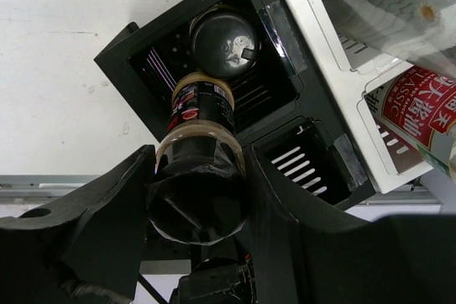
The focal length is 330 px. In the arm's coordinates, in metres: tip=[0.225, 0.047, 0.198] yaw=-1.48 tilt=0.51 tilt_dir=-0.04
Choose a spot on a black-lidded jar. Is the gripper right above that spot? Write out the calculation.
Black-lidded jar: pixel (198, 189)
Spot straight below the gripper: (200, 151)
Error right in the image ≈ -0.002 m
Error up in the image ≈ 0.003 m
Image right, in the arm's axes = (cos(yaw), sin(yaw)) = (cos(-1.48), sin(-1.48)) = (0.091, -0.996)
Image up, in the arm's axes = (-sin(yaw), cos(yaw)) = (0.996, 0.091)
Move = error right · image right + error up · image up = -0.002 · (0.091, -0.996) + 0.003 · (0.996, 0.091) = (0.003, 0.002) m
Goal = tip + move = (0.225, 0.047) + (0.003, 0.002) = (0.228, 0.049) m
Distance to move = √(0.003² + 0.002²) = 0.004 m
Lined up (within 0.02 m)? 0.004 < 0.02, so yes
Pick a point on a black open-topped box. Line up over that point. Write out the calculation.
Black open-topped box: pixel (287, 117)
Spot straight below the gripper: (200, 151)
Error right in the image ≈ 0.057 m
Error up in the image ≈ -0.007 m, after correcting for the viewing angle (in raw pixels, the point is above the landing spot)
Image right, in the arm's axes = (cos(yaw), sin(yaw)) = (cos(-1.48), sin(-1.48)) = (0.091, -0.996)
Image up, in the arm's axes = (-sin(yaw), cos(yaw)) = (0.996, 0.091)
Move = error right · image right + error up · image up = 0.057 · (0.091, -0.996) + (-0.007) · (0.996, 0.091) = (-0.002, -0.057) m
Goal = tip + move = (0.225, 0.047) + (-0.002, -0.057) = (0.223, -0.010) m
Distance to move = √((-0.002)² + (-0.057)²) = 0.057 m
Lined up before moving (within 0.02 m)? 0.057 ≥ 0.02, so no
